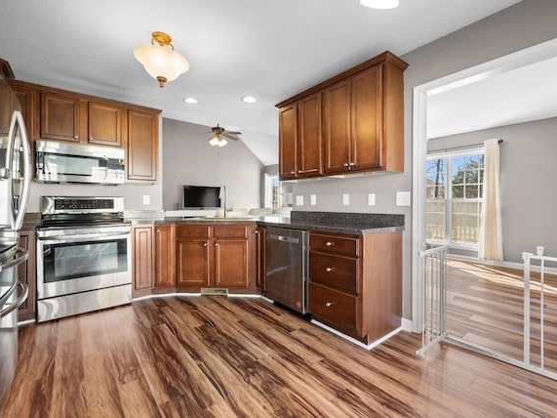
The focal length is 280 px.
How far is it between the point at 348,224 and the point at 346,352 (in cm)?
120

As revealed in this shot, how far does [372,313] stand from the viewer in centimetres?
212

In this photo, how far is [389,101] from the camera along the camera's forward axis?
7.39 ft

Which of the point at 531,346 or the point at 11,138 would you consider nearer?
the point at 11,138

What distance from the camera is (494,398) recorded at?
59.3 inches

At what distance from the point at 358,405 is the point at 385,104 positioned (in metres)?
2.08

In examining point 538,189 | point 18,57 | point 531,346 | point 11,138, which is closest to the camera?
point 11,138

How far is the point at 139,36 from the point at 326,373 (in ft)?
9.17

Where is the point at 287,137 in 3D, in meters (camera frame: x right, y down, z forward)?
(0.11, -0.82, 3.21)

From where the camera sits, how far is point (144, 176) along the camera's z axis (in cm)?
360

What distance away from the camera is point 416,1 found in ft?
5.80

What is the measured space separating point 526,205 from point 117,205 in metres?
6.10

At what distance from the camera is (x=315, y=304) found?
2.45 metres

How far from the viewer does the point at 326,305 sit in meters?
2.35

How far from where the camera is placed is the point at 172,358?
1983 mm

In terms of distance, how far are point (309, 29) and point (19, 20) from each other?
2.07 m

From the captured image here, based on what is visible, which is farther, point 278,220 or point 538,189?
point 538,189

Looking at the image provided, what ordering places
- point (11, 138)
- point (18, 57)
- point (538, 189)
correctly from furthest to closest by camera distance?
point (538, 189)
point (18, 57)
point (11, 138)

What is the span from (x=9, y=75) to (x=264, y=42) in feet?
8.34

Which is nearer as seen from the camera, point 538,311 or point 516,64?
point 516,64

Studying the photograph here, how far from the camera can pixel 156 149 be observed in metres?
3.68

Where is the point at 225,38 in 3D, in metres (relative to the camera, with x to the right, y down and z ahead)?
(-0.41, -1.34, 2.24)

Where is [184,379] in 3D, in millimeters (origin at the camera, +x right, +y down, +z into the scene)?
(-568, 1041, 1749)
